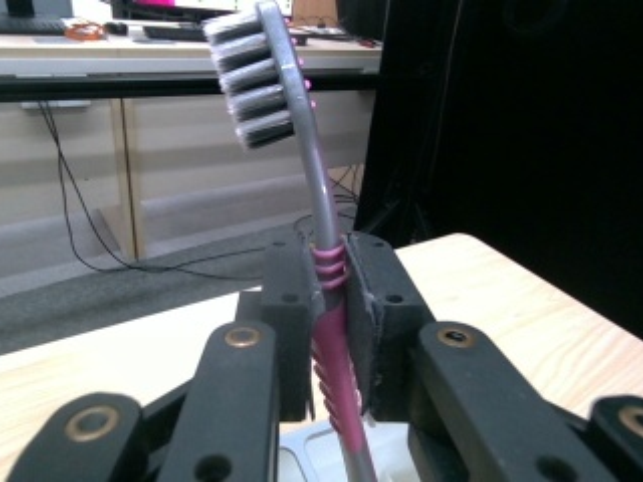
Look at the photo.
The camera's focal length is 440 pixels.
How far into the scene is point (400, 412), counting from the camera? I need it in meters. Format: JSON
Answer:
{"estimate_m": 0.08}
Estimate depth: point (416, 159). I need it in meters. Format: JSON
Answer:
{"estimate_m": 1.57}
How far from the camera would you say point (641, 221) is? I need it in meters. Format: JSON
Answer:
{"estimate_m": 1.08}
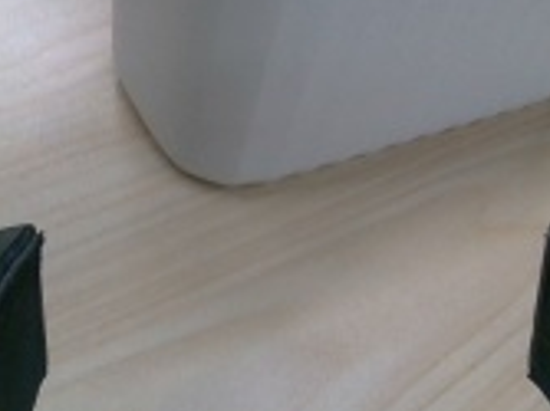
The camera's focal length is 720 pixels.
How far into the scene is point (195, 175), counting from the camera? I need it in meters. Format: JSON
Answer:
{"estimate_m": 0.18}
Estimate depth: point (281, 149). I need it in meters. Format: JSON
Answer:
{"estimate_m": 0.18}
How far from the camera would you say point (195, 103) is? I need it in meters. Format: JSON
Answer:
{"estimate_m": 0.17}
